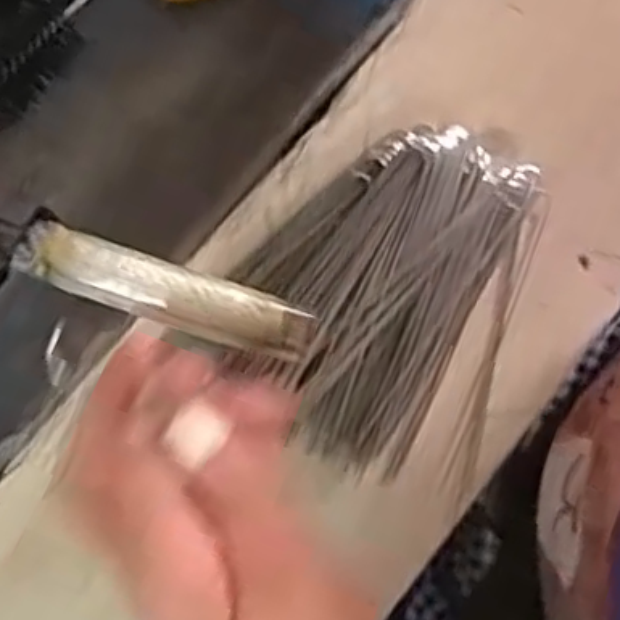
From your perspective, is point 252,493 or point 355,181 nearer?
point 252,493

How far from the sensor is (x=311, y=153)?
43.5 cm

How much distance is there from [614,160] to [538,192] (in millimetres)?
43

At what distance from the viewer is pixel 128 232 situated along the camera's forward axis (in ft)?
1.283

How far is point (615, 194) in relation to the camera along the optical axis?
43.2 centimetres

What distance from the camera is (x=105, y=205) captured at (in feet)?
1.294

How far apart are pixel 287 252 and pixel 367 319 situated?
0.159 feet

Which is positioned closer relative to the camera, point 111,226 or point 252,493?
point 252,493

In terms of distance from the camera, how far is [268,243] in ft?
1.403

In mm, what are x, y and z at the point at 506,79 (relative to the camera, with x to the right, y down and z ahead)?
(93, -110, 440)

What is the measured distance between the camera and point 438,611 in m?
0.461

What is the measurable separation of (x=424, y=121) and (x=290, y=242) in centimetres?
8.5

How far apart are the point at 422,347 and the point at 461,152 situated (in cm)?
9.1

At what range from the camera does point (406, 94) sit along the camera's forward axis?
1.427ft

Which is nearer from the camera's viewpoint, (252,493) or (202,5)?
(252,493)

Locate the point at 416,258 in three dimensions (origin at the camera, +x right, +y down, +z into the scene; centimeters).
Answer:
(4.6, -2.4, 41.2)

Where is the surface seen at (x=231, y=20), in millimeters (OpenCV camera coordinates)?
(-33, -124, 396)

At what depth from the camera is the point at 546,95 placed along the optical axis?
439 mm

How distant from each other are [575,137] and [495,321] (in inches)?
3.72

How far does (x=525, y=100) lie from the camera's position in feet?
1.440

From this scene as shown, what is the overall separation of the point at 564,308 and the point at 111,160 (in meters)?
0.209
